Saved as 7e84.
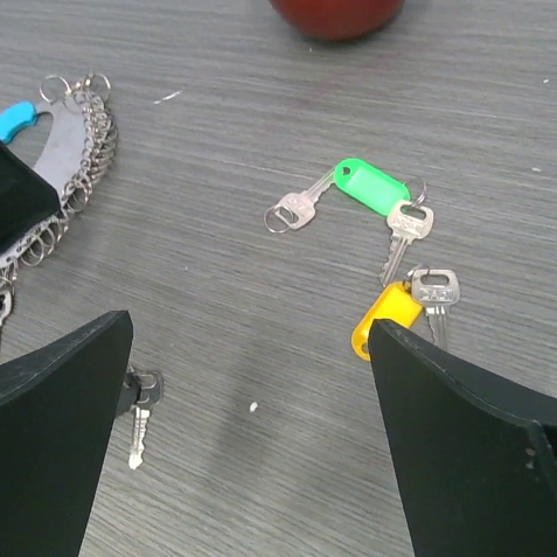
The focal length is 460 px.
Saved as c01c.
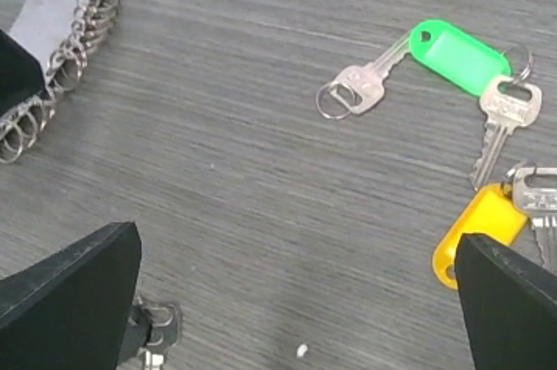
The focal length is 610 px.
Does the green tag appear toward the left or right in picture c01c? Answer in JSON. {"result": "right"}
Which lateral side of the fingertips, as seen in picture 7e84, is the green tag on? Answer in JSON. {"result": "right"}
